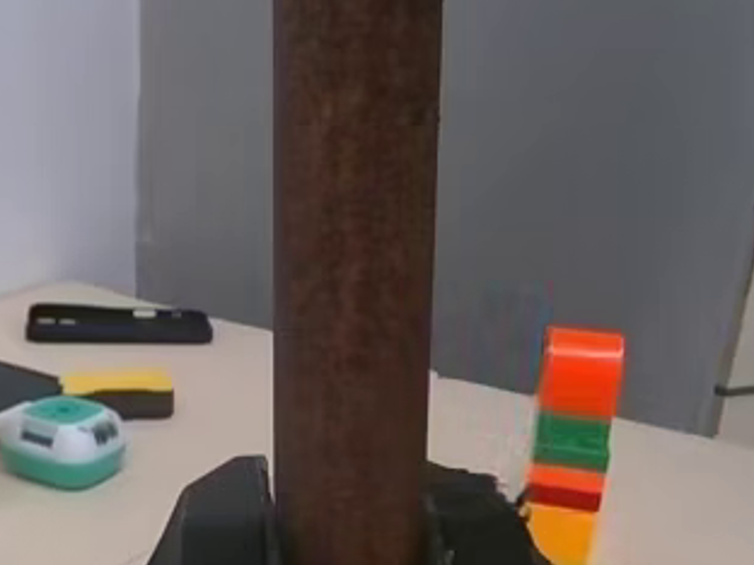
Can you estimate how wide the rounded orange block at (586, 360) actually is? Give it in centimetres. Roughly is fine. -> 3 centimeters
